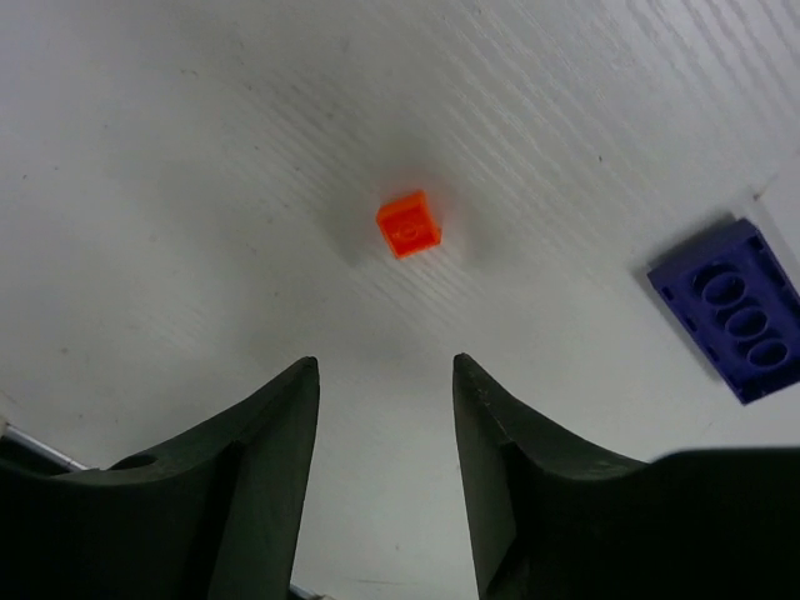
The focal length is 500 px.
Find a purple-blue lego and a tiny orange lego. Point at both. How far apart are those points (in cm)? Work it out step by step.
Purple-blue lego: pixel (741, 310), depth ≈ 15.4 cm
Tiny orange lego: pixel (409, 224), depth ≈ 15.6 cm
Difference across the image ≈ 10.8 cm
Depth difference = 15.6 - 15.4 = 0.2 cm
Distance = √(difference across the image² + depth difference²) = √(10.8² + 0.2²) = 10.8 cm
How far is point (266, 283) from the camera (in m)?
0.184
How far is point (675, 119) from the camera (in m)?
0.137
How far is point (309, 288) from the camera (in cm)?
18.3
